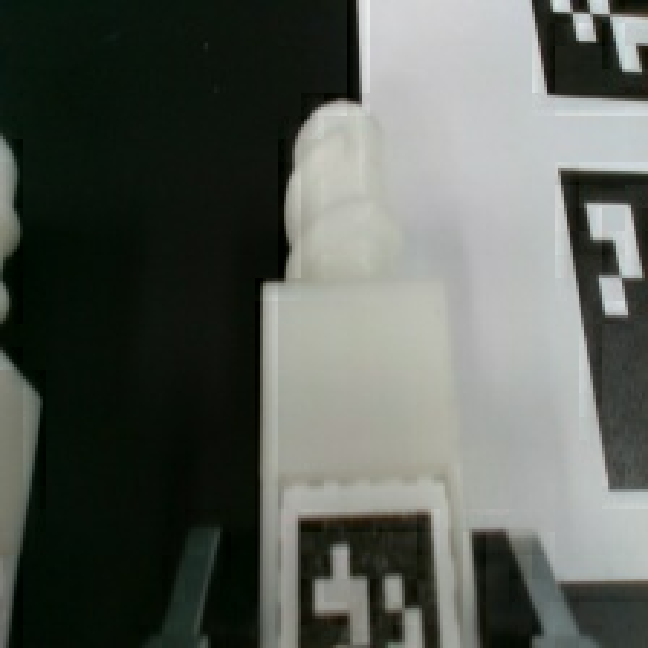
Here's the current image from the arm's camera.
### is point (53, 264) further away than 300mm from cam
nope

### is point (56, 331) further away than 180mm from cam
nope

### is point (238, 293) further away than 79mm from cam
yep

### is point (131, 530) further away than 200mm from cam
nope

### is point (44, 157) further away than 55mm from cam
yep

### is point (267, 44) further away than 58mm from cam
yep

